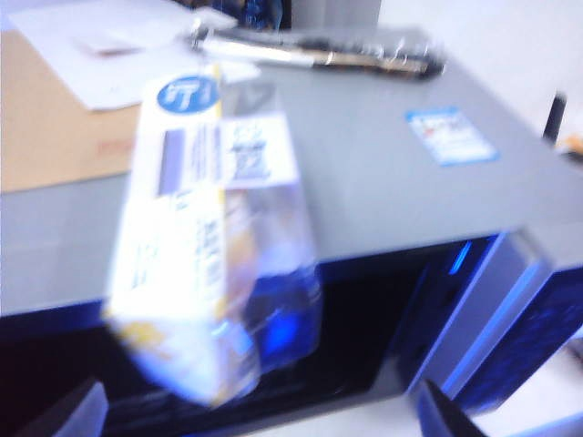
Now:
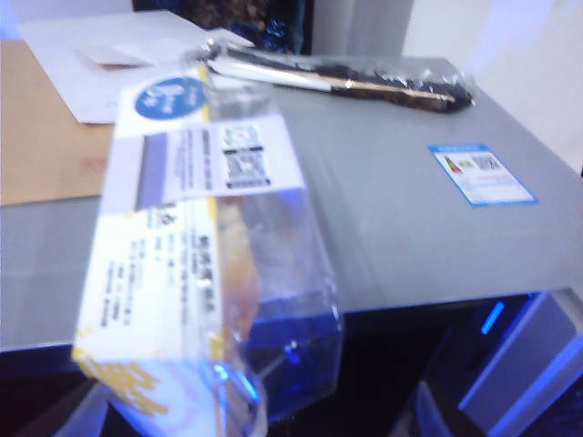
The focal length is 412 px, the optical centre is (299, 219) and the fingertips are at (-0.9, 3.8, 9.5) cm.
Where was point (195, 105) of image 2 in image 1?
[209, 101]
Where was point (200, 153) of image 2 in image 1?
[213, 147]
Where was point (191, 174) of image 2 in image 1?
[204, 166]
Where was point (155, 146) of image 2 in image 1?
[174, 140]
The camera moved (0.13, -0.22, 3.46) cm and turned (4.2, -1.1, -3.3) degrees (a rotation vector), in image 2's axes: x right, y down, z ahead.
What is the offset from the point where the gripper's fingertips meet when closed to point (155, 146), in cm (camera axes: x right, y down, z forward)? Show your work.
Same point in image 1: (174, 140)
Lens distortion: small
Without the rotation = (174, 140) rotated by (-4.2, 1.1, 3.3) degrees = (188, 165)
Parallax in x = 188 - 155 = 33 px
Pixels from centre = 188 - 299 = -111 px
Depth = (focal length · move right - pixels from centre · move ahead) / parallax = (412 · 0.13 - (-111) · 3.46) / 33 = (53.56 - (-384.06)) / 33 = 437.62 / 33 = 13.3 cm
Right of the camera = (x - centre x) · depth / focal length = (155 - 299) · 13.3 / 412 = -4.6 cm
Down from the camera = (y - centre y) · depth / focal length = (146 - 219) · 13.3 / 412 = -2.4 cm
From the fingertips = (right, down, depth) - fingertips = (-4.6, -2.4, 13.3) - (-0.9, 3.8, 9.5) = (-3.7, -6.2, 3.8) cm
Between the fingers? no
